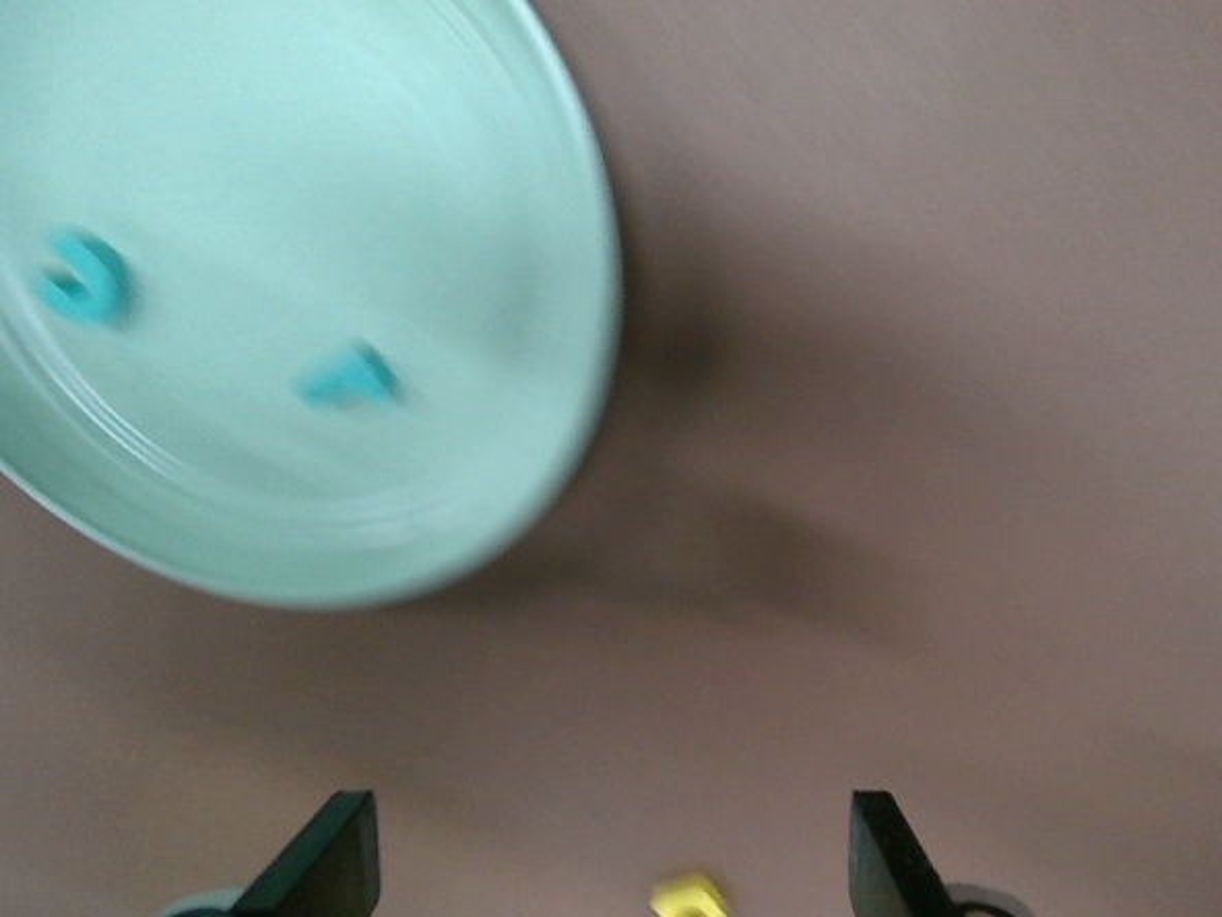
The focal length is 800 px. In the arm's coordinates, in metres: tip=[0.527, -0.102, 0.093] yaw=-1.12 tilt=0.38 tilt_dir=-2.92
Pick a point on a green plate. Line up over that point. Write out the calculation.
Green plate: at (310, 166)
Going straight down, the gripper lands at: (661, 561)
Error right in the picture ≈ -0.089 m
Error up in the picture ≈ 0.117 m
Picture right, in the arm's axes = (cos(yaw), sin(yaw)) = (cos(-1.12), sin(-1.12)) = (0.436, -0.900)
Picture up, in the arm's axes = (-sin(yaw), cos(yaw)) = (0.900, 0.436)
Move = error right × picture right + error up × picture up = -0.089 × (0.436, -0.900) + 0.117 × (0.900, 0.436) = (0.066, 0.131) m
Goal = tip + move = (0.527, -0.102) + (0.066, 0.131) = (0.593, 0.029) m
Length of the move = √(0.066² + 0.131²) = 0.147 m
Already lined up (within 0.02 m)? 0.147 ≥ 0.02, so no
